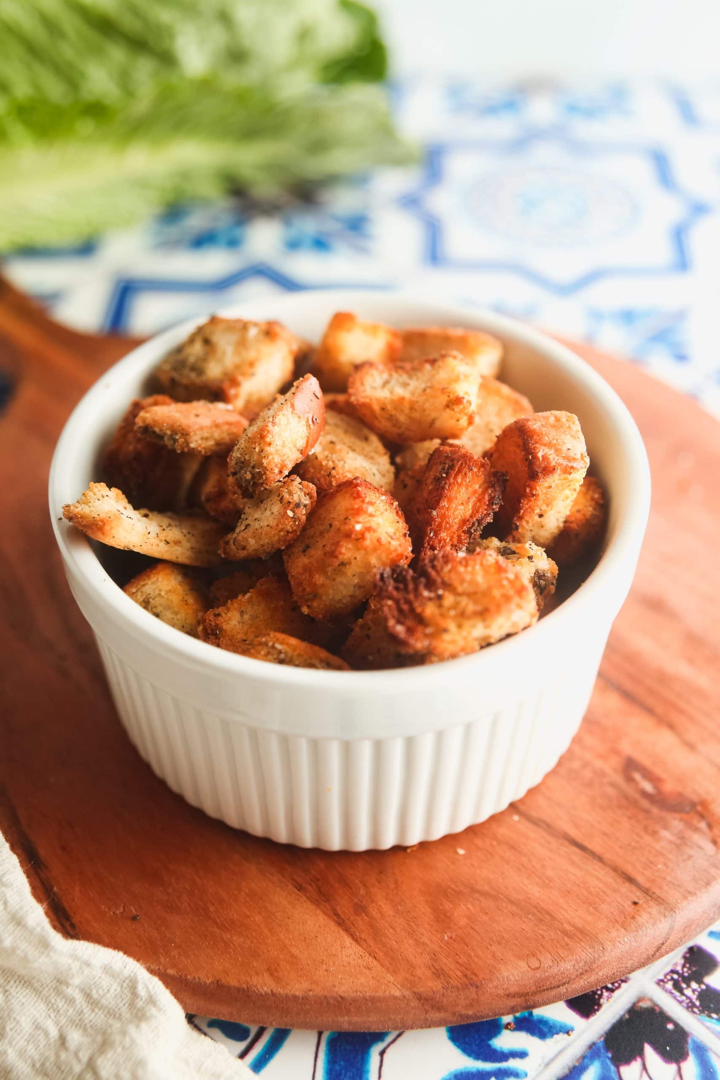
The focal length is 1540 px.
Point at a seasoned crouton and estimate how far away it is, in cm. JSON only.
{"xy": [145, 527], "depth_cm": 25.0}
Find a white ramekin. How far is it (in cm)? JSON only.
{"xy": [361, 718], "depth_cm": 23.1}
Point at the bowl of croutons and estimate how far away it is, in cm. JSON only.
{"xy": [352, 558], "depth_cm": 23.5}
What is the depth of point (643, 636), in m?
0.301
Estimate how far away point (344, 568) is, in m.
0.236
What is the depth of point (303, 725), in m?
0.233
